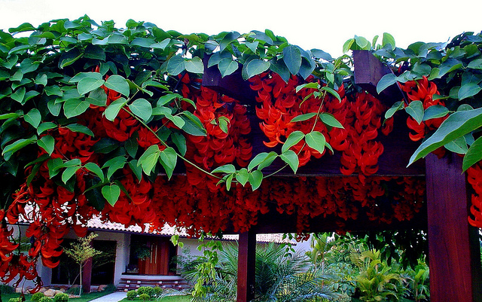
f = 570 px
Q: Please, the length of the green leaf at (169, 160)? Answer in a sentence.
A: It comes to about 0.4ft.
Q: Width of the red flower cluster at (216, 134) please. Tell me briefly.
A: About 0.9ft.
Q: How wide is the green leaf at (169, 160), so I know how far to open the claw? Tell me briefly.
A: The green leaf at (169, 160): about 0.2ft.
Q: Camera distance of the green leaf at (169, 160)? Tell me briefly.
A: About 7.3ft from the camera.
